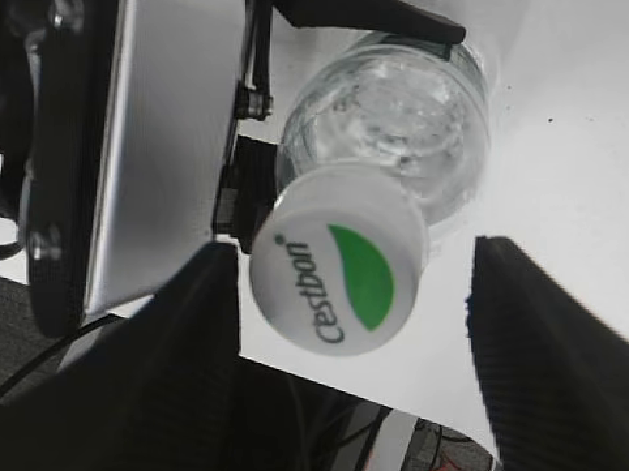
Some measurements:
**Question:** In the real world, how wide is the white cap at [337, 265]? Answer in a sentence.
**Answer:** It measures about 29 mm.

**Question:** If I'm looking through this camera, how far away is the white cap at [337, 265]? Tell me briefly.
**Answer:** Close to 111 mm.

